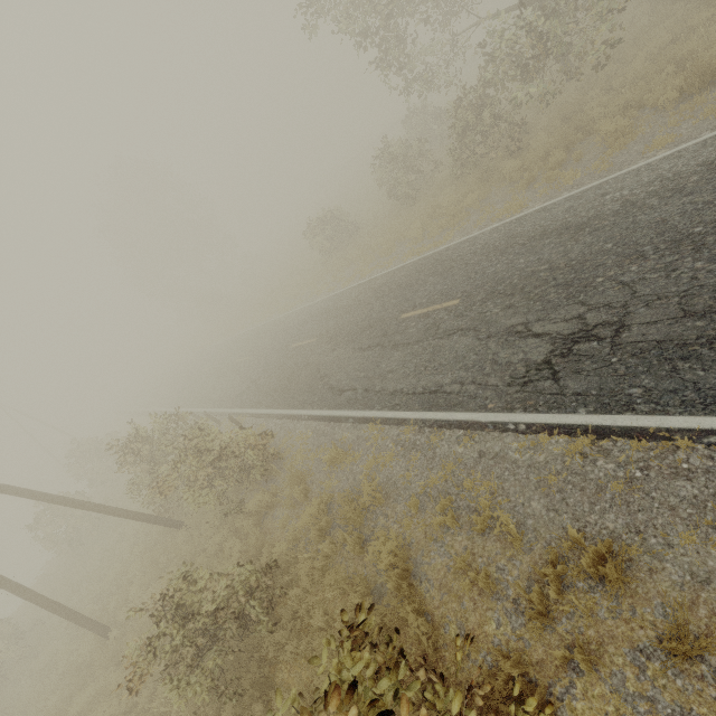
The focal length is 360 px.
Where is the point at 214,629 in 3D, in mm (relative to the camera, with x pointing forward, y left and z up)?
(6742, 2707, -5109)

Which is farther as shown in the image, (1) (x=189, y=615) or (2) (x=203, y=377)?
(2) (x=203, y=377)

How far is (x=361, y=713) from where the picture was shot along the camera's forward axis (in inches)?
127

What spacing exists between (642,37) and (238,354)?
2391 centimetres

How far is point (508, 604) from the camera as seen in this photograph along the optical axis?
486 cm

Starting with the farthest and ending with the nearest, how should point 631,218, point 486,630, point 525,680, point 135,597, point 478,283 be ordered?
point 135,597 → point 478,283 → point 631,218 → point 486,630 → point 525,680

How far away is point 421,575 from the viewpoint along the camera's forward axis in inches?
234

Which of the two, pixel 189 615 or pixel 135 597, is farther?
pixel 135 597

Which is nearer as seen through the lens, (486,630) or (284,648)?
(486,630)

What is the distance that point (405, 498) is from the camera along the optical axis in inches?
283

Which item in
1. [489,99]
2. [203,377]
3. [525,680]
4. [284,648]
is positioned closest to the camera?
[525,680]

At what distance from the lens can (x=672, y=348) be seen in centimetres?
534

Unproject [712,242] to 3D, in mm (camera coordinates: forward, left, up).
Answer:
(5957, -5892, 1927)

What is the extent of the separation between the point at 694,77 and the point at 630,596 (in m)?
12.2

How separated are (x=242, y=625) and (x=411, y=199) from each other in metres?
20.1

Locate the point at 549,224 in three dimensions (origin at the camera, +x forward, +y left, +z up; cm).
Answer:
(952, -510, 355)

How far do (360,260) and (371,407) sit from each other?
12286 millimetres

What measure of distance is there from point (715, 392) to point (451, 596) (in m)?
4.60

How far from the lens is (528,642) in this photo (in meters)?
4.47

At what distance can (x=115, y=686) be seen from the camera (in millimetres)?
8938

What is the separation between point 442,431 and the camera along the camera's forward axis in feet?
24.7
